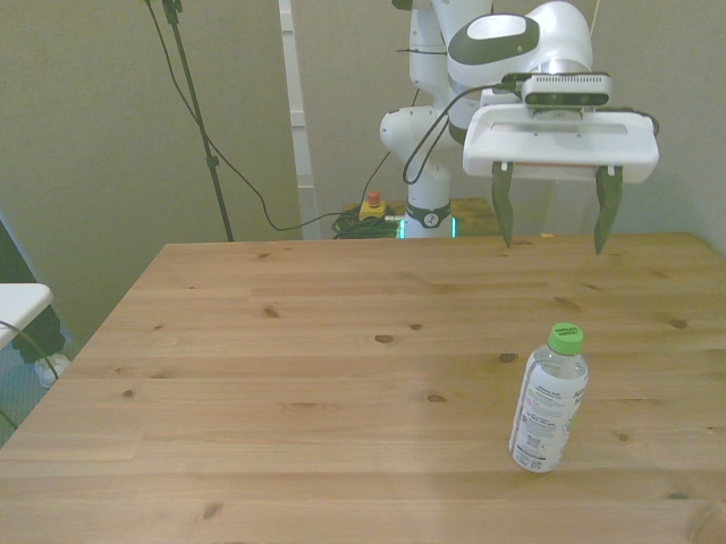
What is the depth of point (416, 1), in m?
0.84
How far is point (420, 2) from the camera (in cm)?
84.8
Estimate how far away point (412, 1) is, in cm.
84.6
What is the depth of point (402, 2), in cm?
84.9
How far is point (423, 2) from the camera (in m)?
0.85
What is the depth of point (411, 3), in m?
0.85
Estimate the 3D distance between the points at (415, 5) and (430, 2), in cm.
2.9
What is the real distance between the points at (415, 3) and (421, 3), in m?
0.01
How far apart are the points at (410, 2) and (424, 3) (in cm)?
2.9
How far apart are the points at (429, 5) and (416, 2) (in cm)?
2.6
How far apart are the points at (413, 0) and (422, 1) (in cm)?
1.8
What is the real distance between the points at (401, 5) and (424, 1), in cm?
4.7
